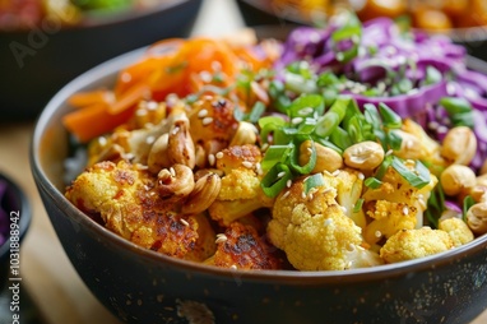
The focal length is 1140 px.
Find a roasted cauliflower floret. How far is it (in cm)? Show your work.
Position in the image: (133, 208)
Edge pixels: (79, 175), (194, 246)
Apparent size = √((194 − 79)² + (246 − 175)²) = 135 px
Actual size ≈ 4.2 cm
Distance from the camera = focal length × actual size ÷ apparent size = 1140 × 4.2 ÷ 135 = 35.5 cm
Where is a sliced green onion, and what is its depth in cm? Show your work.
Position in the image: (409, 174)
Edge pixels: (392, 161), (425, 185)
Apparent size = √((425 − 392)² + (185 − 161)²) = 41 px
Actual size ≈ 1.3 cm
Distance from the camera = focal length × actual size ÷ apparent size = 1140 × 1.3 ÷ 41 = 36.1 cm
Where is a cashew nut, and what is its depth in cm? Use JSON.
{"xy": [486, 208], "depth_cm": 35.4}
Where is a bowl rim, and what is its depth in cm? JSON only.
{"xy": [270, 277], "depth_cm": 31.6}
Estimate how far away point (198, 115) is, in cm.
37.4
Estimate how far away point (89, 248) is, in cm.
34.2
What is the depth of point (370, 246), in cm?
34.8
